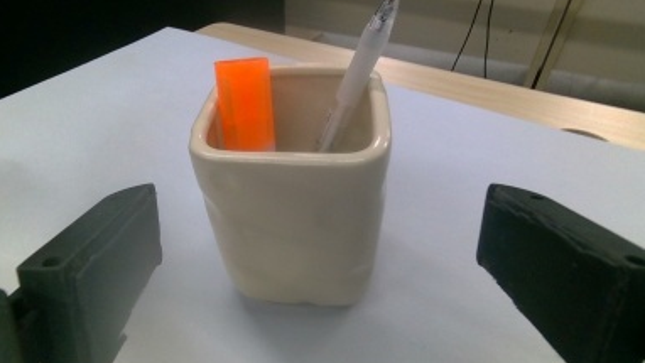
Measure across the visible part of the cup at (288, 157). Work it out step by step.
Real size: about 12.2 cm
Edge pixels: (281, 301), (294, 66)
Size in the image = sqrt((294 - 281)^2 + (301 - 66)^2) = 235 px
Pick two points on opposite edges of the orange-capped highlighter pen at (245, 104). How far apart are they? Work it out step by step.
Real size: about 2.3 cm
Edge pixels: (218, 107), (270, 103)
Size in the image = sqrt((270 - 218)^2 + (107 - 103)^2) = 52 px
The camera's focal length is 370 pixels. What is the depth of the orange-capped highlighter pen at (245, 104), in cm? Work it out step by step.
Depth = focal length * real size / size in the image = 370 * 2.3 / 52 = 16.4 cm
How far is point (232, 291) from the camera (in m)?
0.22
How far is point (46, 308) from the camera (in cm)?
6.1
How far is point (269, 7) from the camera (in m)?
1.26
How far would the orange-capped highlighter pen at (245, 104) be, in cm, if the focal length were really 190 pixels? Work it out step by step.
Depth = focal length * real size / size in the image = 190 * 2.3 / 52 = 8.4 cm
